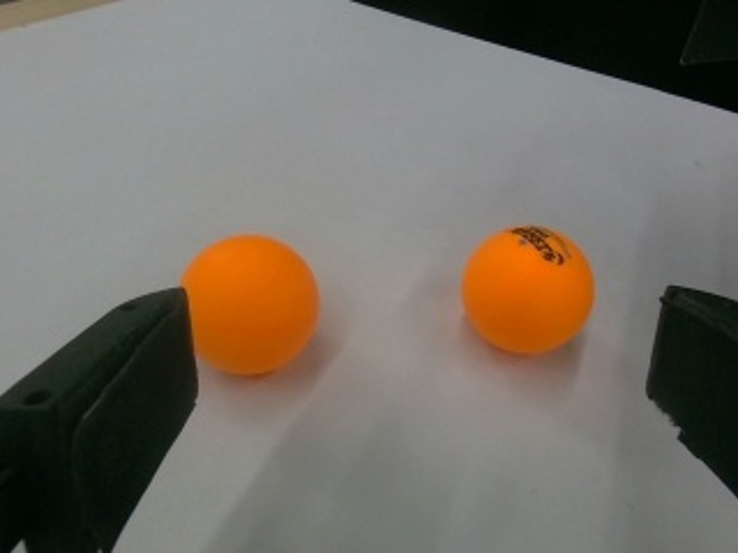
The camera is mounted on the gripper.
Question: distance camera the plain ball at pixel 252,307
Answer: Roughly 13cm

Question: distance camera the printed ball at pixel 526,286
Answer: Roughly 14cm

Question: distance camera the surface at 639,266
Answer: Roughly 20cm

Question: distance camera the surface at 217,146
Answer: Roughly 24cm

